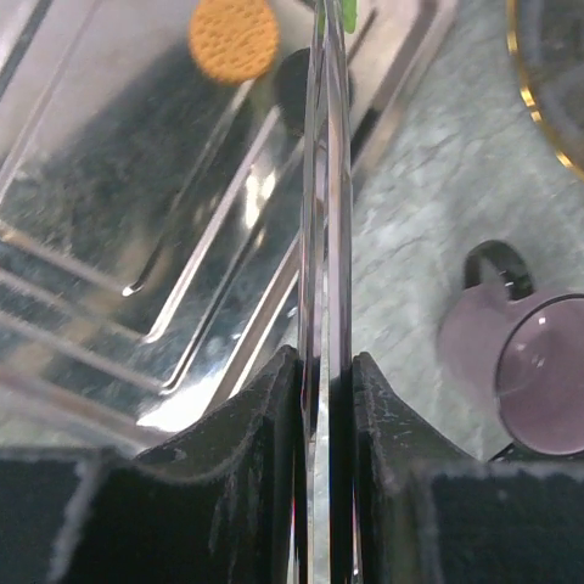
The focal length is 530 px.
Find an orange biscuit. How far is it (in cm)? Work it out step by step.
Location: (235, 29)
Edge pixels: (189, 41), (279, 41)
Size in pixels = 279 − 189 = 90 px
Physical size ≈ 4.8 cm
Distance from the camera = focal length × physical size / size in pixels = 530 × 4.8 / 90 = 28.3 cm
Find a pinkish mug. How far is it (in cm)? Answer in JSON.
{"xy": [539, 352], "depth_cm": 34.6}
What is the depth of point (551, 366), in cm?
33.9
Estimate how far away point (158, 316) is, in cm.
30.8
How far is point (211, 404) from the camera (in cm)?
32.1
